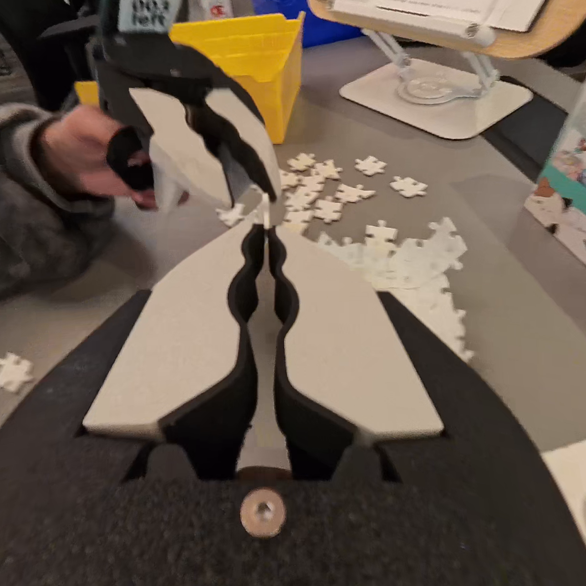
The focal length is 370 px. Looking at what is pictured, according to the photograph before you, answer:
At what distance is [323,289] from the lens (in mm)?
97

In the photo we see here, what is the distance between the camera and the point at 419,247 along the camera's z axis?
29.7 centimetres

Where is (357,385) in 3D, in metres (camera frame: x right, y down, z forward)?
(0.012, 0.017, 0.074)

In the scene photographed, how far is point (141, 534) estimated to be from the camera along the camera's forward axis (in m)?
0.049

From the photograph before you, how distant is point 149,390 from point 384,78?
0.646 m

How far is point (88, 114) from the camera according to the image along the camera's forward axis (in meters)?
0.235

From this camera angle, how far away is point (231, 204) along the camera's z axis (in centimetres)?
19.1

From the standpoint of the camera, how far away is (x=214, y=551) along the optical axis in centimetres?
4.8

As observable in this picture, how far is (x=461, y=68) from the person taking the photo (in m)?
0.574

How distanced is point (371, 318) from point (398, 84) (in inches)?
23.28

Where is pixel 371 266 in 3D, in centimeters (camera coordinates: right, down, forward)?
(6.5, -2.6, 31.5)

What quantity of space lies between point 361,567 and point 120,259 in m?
0.393

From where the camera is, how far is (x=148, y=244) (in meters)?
0.394

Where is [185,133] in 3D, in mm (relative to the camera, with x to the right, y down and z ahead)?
(-61, -91, 194)

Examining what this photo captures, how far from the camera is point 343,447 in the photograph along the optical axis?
70 millimetres
